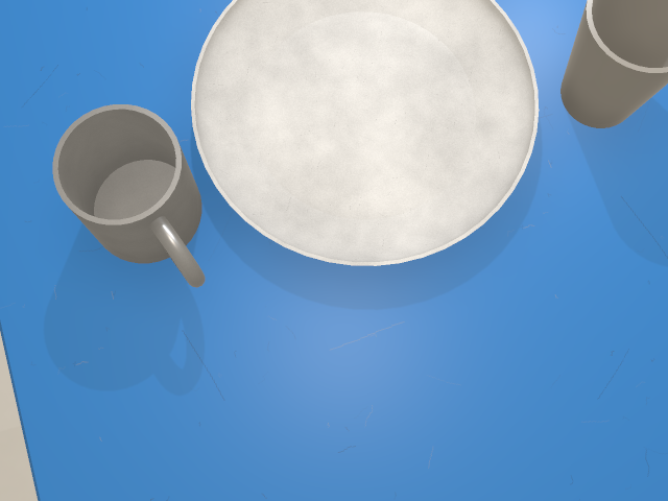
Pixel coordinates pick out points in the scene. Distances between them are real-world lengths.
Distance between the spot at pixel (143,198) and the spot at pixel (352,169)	5 in
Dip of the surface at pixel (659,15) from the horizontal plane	84 deg
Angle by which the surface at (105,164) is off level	90 deg
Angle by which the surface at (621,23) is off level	84 deg
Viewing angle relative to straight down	15 deg
